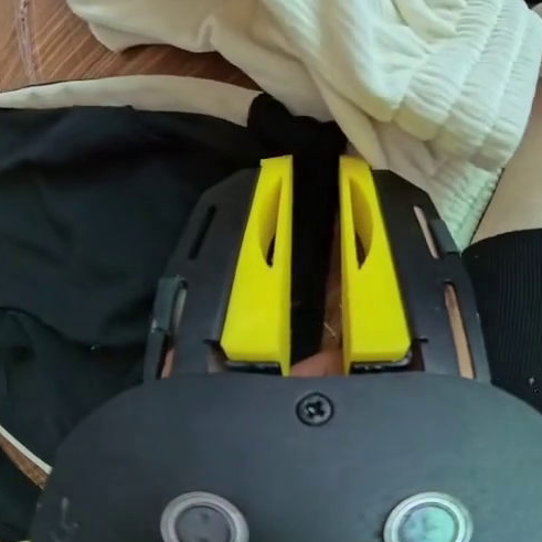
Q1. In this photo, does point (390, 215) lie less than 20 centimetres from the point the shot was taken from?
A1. Yes.

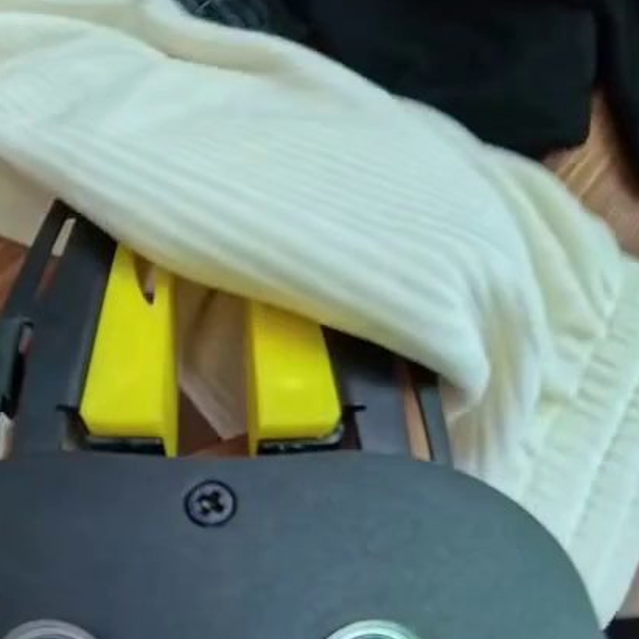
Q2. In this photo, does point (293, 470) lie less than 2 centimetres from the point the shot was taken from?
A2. No.

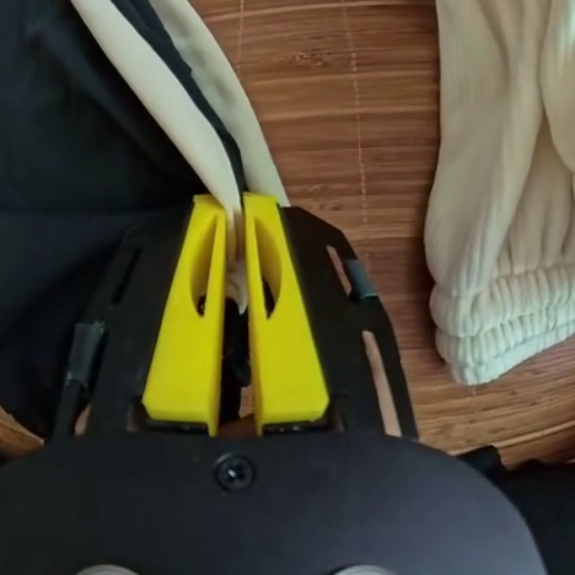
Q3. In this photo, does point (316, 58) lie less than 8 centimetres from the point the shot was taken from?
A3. No.

